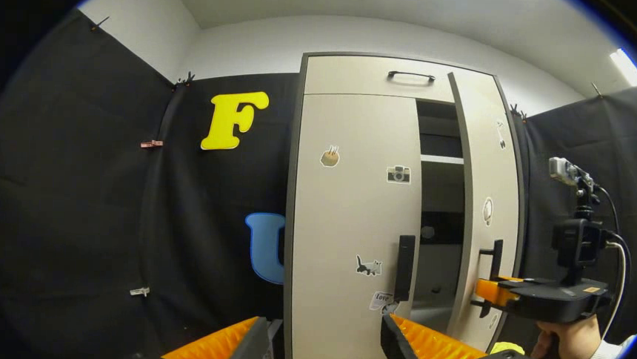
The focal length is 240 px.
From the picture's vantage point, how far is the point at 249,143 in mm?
921

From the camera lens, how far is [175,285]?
30.76 inches

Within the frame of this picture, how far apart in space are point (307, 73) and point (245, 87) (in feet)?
1.914

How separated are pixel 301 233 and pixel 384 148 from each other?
0.248 metres

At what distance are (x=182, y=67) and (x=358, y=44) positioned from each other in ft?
3.446

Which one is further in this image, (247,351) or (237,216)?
(237,216)

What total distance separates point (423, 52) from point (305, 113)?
1079 mm

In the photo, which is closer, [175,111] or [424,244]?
[424,244]

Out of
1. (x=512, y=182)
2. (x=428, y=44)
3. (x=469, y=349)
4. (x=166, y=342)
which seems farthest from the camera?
(x=428, y=44)

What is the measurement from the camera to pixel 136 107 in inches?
29.44

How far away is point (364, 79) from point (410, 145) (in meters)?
0.208

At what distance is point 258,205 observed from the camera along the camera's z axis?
0.873 metres

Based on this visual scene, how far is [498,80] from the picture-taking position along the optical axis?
0.463 meters

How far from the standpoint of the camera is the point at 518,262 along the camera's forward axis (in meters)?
0.371

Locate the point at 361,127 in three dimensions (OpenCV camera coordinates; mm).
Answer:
(88, -123, 472)

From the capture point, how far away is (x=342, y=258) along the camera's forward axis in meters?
0.424

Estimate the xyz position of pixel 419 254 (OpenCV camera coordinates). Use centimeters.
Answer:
(34.0, 27.4, 70.3)

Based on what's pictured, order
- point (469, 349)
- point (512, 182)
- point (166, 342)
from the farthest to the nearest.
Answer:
point (166, 342), point (512, 182), point (469, 349)

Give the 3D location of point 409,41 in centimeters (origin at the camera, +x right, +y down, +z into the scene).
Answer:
(51.7, -94.1, 109.4)

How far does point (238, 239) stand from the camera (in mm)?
847

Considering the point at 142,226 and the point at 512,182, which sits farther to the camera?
the point at 142,226

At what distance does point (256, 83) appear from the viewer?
987 mm

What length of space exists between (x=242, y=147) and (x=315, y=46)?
30.20 inches
